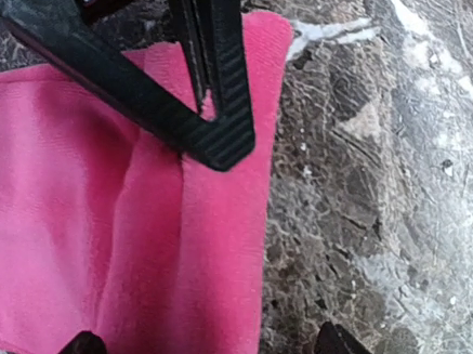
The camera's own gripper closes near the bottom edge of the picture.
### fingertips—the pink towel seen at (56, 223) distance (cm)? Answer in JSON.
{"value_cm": 8.7}

